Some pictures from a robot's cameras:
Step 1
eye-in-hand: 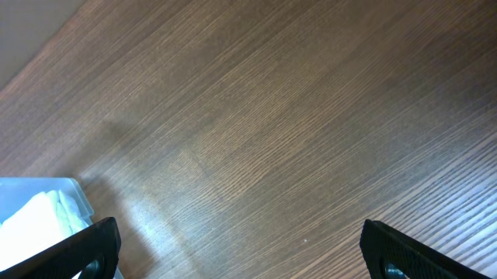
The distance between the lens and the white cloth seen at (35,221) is 12.6 in.
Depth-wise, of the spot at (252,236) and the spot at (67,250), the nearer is the spot at (67,250).
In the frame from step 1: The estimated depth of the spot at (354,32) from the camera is 12.5 in.
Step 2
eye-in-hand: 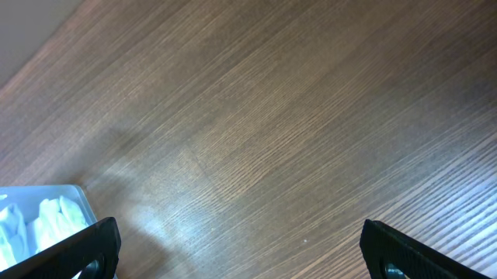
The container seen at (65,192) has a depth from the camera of 14.0 in.
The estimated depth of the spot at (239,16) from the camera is 13.7 in.
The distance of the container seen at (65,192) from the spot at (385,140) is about 17.1 in.
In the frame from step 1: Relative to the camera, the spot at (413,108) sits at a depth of 11.8 in.
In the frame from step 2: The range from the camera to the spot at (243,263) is 12.9 in.
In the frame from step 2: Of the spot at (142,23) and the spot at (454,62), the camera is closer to the spot at (454,62).
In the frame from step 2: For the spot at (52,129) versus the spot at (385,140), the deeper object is the spot at (52,129).
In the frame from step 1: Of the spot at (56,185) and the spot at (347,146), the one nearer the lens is the spot at (347,146).
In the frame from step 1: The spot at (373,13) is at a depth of 12.4 in.
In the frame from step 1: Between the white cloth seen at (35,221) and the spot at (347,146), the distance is 16.1 in.
